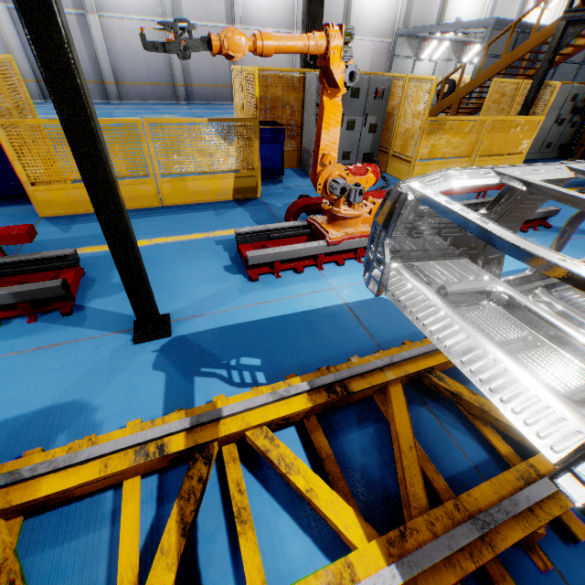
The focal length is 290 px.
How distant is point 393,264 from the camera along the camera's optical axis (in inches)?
87.0

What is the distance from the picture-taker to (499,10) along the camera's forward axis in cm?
2341

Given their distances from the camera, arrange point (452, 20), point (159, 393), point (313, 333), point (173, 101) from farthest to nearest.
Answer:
point (452, 20)
point (173, 101)
point (313, 333)
point (159, 393)

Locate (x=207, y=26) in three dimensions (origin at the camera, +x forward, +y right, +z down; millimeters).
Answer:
(17844, -5214, -16255)

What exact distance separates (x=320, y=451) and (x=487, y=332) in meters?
1.43

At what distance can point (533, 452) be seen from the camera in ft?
7.47

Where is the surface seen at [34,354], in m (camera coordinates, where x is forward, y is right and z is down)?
(2.82, -2.49, 0.59)

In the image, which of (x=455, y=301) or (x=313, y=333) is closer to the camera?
(x=455, y=301)

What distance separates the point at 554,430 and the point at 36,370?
3750 mm

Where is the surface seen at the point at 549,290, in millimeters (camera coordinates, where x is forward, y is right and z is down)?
(3377, 2971, -26)

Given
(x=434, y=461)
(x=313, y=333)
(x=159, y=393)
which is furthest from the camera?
(x=313, y=333)

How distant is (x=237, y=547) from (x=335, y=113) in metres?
4.21

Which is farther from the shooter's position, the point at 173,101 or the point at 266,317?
the point at 173,101

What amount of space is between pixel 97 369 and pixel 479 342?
3076 mm

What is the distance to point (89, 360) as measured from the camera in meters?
2.79

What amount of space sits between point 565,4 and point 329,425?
40.9 meters

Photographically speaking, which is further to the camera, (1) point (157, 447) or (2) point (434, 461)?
(2) point (434, 461)

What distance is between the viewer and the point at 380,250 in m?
2.13

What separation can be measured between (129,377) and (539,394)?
9.67 feet

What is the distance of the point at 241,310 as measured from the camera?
3443mm

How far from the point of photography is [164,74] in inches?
726

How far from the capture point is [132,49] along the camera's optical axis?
17297mm

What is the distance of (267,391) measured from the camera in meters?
2.35
